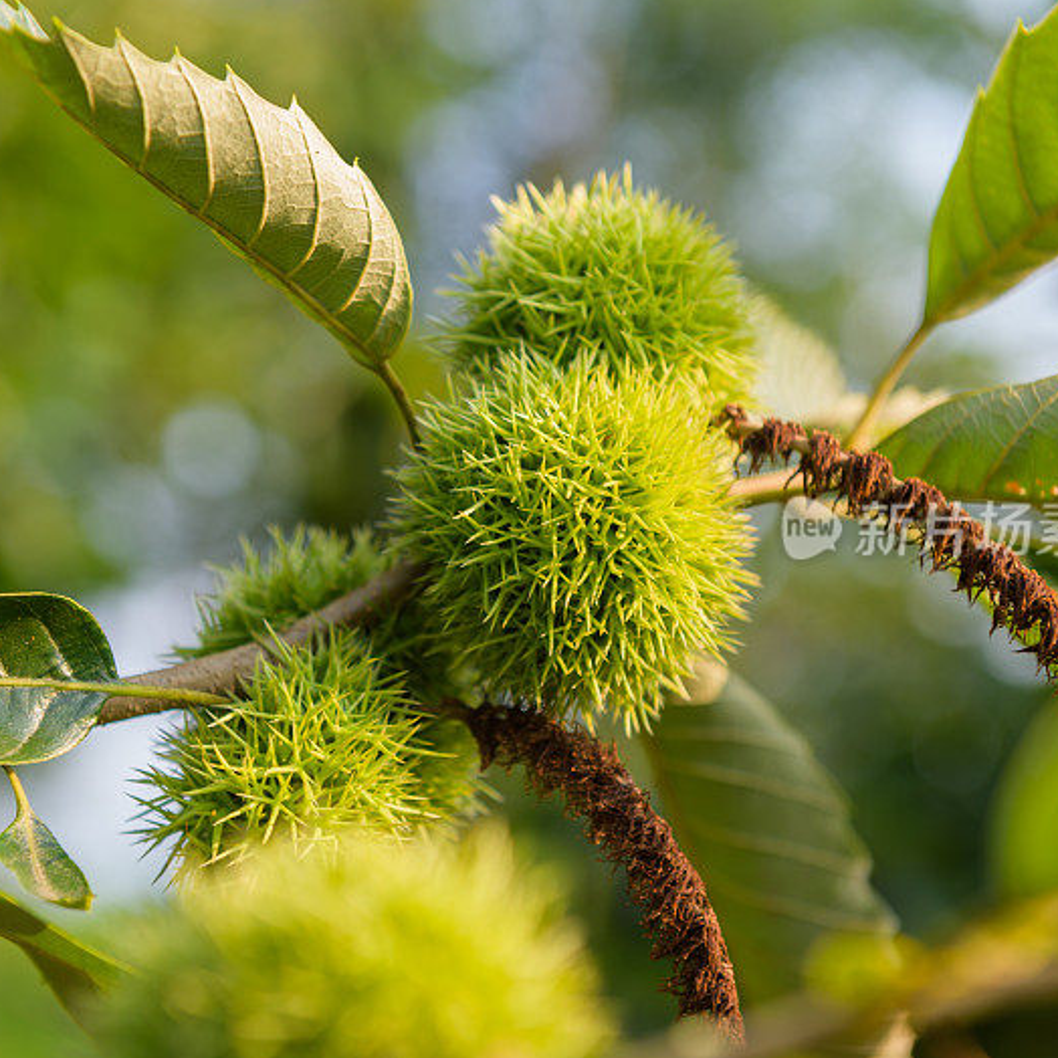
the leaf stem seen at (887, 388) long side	0.027 m
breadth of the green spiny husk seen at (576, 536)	0.054 m
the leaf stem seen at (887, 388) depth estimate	0.276 m
